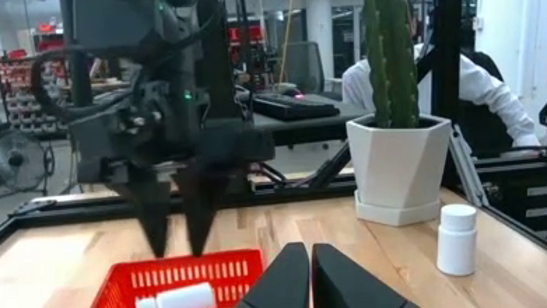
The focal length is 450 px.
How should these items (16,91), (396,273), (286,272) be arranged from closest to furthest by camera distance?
(286,272), (396,273), (16,91)

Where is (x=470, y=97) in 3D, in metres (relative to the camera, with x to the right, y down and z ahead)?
(0.402, -0.114, 0.934)

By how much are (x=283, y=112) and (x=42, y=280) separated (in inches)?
25.91

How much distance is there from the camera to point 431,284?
0.461 meters

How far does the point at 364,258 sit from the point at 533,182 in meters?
0.455

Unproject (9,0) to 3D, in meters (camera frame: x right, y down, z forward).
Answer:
(-2.297, -1.327, 3.968)

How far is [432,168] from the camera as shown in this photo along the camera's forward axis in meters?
0.616

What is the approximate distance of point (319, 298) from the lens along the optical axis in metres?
0.088

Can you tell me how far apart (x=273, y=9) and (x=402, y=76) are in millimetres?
3296

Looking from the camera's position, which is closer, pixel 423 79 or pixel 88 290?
pixel 88 290

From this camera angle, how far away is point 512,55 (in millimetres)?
3314

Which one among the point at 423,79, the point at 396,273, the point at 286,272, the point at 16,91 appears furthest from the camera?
the point at 16,91

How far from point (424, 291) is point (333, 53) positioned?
141.57 inches

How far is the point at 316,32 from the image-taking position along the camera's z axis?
12.495ft

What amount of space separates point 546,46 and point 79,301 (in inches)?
142.15

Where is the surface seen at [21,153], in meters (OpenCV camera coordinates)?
(-1.827, -0.004, 3.255)

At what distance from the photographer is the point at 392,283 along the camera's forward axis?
0.467m

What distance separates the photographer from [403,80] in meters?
0.611

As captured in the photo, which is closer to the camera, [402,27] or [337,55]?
[402,27]

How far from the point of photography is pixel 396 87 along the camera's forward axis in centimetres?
61.2

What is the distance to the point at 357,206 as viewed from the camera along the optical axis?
63.7cm

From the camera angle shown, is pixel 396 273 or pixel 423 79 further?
pixel 423 79
